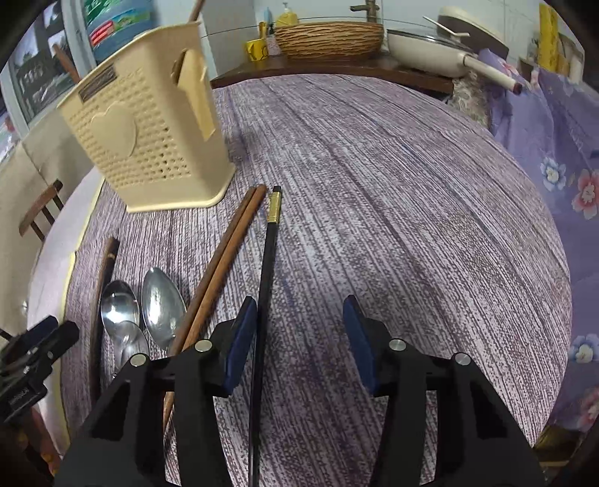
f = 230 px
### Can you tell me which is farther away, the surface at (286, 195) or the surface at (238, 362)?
The surface at (286, 195), it's more distant.

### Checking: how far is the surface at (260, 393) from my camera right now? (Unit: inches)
About 4.0 in.

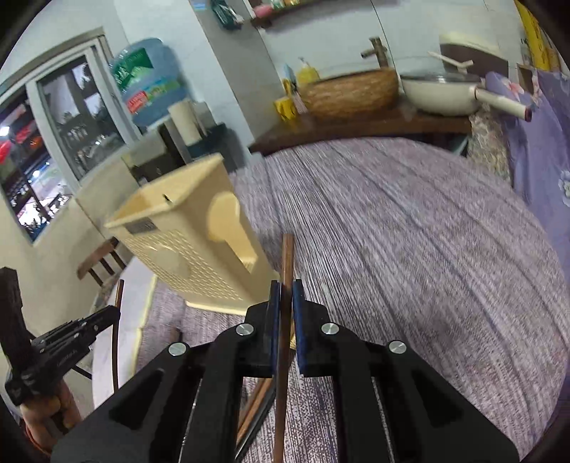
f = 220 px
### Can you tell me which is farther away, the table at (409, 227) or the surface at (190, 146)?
The surface at (190, 146), it's more distant.

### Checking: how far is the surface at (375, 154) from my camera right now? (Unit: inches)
About 15.6 in.

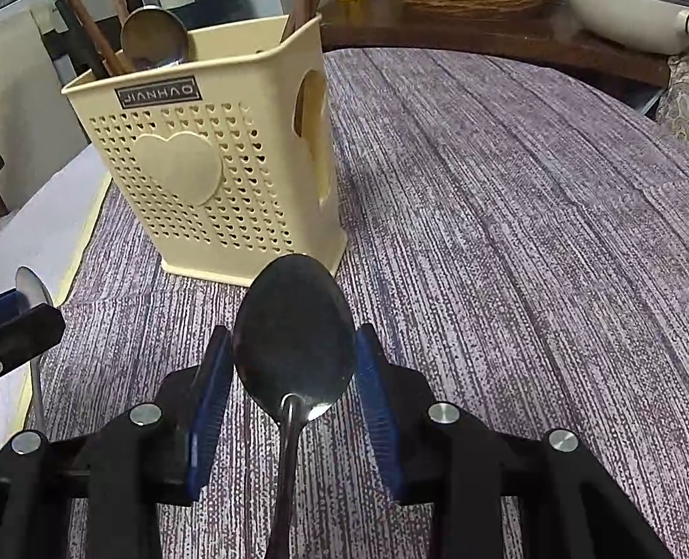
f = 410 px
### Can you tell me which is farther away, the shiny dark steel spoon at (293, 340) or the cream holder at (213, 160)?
The cream holder, it's more distant.

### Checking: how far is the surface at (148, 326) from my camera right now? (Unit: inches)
About 10.0 in.

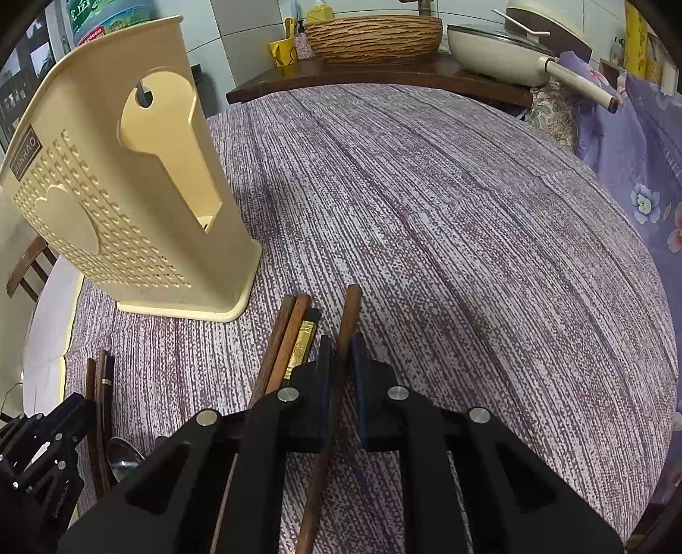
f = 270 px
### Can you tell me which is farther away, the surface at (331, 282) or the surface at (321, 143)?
The surface at (321, 143), it's more distant.

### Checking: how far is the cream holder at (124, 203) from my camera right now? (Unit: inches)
About 2.7 in.

